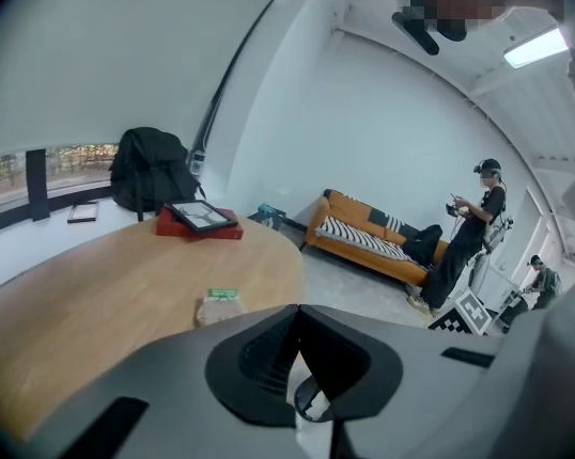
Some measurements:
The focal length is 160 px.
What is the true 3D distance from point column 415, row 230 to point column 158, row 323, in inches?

I get 92.4 in.

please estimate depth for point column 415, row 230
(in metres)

Maybe 1.689 m.

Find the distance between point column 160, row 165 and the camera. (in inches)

About 21.3 in.

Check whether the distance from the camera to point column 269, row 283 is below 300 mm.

no

